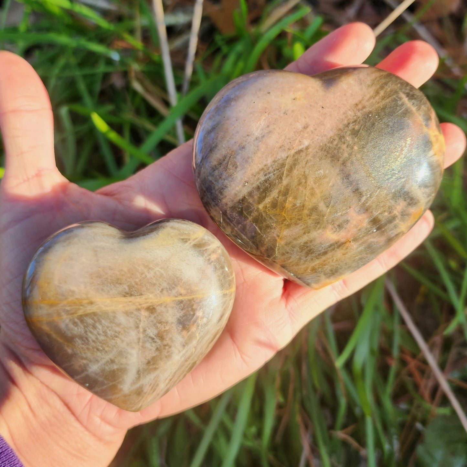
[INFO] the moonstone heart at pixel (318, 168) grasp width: 3in.
